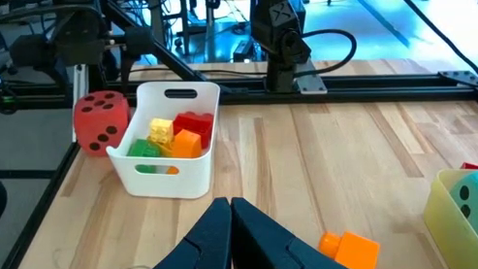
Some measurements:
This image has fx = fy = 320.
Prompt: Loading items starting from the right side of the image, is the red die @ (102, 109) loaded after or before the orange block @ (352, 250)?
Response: after

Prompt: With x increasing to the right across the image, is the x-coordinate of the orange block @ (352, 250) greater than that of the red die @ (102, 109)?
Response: yes

